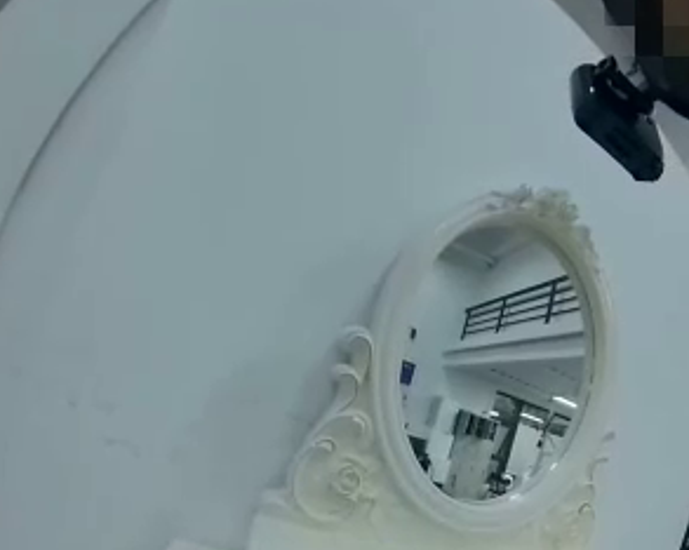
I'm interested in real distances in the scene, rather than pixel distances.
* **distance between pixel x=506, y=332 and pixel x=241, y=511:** 589 millimetres
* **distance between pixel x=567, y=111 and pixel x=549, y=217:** 407 millimetres
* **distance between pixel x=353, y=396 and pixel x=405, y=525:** 243 millimetres
